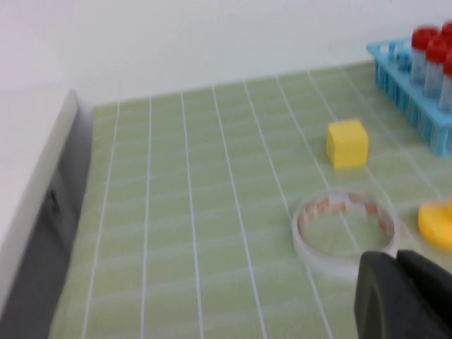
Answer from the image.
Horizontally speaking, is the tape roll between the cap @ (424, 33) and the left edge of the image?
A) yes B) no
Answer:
A
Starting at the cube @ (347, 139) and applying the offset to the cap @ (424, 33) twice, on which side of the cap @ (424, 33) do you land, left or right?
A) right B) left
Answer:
A
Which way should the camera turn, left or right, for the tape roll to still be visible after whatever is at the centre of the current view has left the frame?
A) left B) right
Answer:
B
